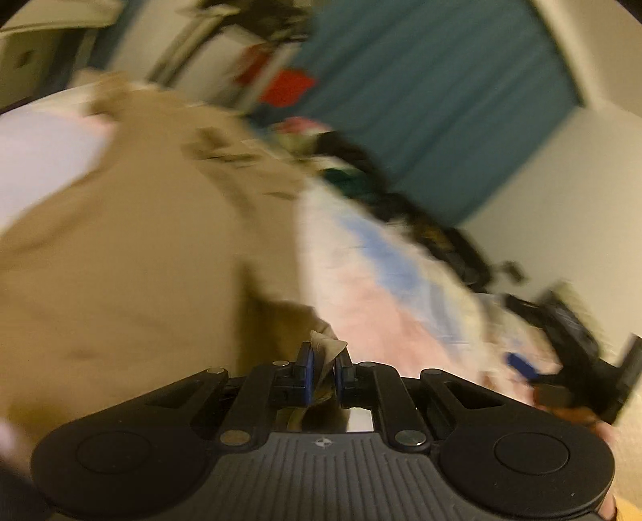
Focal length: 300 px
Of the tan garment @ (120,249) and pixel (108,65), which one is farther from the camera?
pixel (108,65)
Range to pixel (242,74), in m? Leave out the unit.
0.993
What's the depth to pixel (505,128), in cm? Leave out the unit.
159.7
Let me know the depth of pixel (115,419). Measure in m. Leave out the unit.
0.055
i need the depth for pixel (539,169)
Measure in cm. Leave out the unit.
162.9
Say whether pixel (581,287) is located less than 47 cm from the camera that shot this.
no
